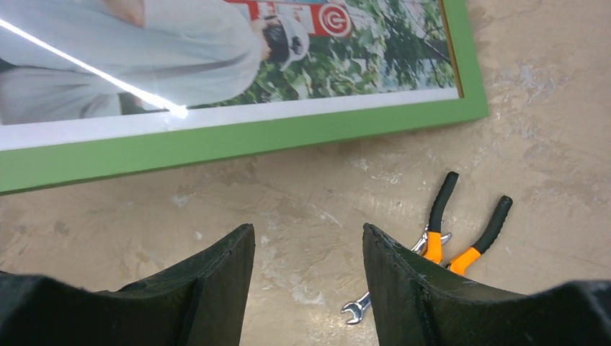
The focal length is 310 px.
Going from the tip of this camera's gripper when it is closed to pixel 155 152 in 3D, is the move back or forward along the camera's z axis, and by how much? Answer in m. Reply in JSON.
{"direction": "forward", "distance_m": 0.040}

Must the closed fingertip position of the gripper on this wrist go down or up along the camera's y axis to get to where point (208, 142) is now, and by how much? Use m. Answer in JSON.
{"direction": "up", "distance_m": 0.049}

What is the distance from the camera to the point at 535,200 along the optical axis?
0.294 metres

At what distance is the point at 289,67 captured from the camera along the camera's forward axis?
22.8cm

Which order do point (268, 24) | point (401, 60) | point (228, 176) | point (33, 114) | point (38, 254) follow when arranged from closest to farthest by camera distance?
1. point (33, 114)
2. point (268, 24)
3. point (401, 60)
4. point (228, 176)
5. point (38, 254)

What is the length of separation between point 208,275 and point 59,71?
0.171 m

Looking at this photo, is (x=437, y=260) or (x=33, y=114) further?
(x=437, y=260)

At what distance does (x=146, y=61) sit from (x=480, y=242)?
12.09 inches

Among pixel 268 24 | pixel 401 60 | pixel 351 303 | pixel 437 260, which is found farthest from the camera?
pixel 351 303

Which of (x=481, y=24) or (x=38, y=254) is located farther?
(x=38, y=254)

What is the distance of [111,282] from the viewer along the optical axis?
0.359 m

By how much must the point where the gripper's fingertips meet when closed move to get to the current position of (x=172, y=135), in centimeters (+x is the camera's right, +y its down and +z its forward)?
(-8.4, -5.2, 4.5)

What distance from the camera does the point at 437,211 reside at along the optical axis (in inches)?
11.56

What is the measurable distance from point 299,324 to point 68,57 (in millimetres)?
289

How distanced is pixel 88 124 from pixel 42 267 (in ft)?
1.039

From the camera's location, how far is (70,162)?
0.557 feet

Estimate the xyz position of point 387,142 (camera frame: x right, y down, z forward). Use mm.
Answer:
(79, -36, 324)

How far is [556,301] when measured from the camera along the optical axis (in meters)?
0.036

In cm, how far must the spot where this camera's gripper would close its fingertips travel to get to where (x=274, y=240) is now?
19.2

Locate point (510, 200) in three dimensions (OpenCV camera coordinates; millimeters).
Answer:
(186, 22, 289)

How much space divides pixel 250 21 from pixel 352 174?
17.4cm

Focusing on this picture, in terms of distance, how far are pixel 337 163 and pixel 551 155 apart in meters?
0.205

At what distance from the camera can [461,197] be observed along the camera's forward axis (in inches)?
12.02

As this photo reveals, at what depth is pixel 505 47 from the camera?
1.037 feet

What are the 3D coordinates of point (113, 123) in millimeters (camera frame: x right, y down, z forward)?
(-116, -32, 182)

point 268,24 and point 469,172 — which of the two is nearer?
point 268,24

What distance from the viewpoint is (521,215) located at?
0.294m
